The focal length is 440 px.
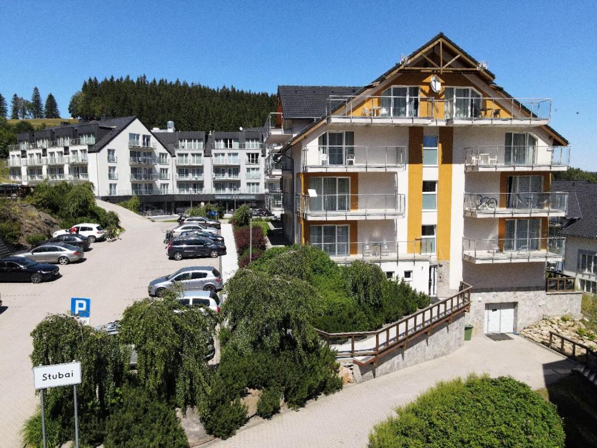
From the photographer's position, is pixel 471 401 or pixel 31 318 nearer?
pixel 471 401

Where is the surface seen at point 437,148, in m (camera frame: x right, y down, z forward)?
(7.80, -4.23, 24.50)

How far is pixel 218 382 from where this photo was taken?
12.3 meters

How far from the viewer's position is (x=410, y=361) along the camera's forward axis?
17.6m

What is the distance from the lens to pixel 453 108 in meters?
23.7

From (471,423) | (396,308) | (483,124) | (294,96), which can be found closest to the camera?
(471,423)

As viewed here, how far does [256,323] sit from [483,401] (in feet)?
21.4

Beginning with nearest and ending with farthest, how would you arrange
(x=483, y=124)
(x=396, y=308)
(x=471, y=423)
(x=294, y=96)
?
(x=471, y=423)
(x=396, y=308)
(x=483, y=124)
(x=294, y=96)

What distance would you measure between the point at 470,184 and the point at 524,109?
502cm

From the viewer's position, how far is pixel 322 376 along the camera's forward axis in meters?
14.0

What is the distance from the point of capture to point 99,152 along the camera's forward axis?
192ft

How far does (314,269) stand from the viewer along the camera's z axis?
68.2 ft

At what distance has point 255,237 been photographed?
3119 cm

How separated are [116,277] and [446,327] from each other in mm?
19269

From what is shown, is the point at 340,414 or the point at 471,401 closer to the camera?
the point at 471,401

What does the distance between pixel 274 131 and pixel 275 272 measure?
15.3 meters

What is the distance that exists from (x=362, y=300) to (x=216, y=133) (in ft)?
192

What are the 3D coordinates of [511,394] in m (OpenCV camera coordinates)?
(5.50, 4.41, 11.31)

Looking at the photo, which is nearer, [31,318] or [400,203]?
[31,318]

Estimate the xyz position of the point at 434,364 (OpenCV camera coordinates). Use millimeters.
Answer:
(5637, 5855, 18172)

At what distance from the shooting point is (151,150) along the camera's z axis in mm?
66125

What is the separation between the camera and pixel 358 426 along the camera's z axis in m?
12.7

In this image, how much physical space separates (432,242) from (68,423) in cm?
1990
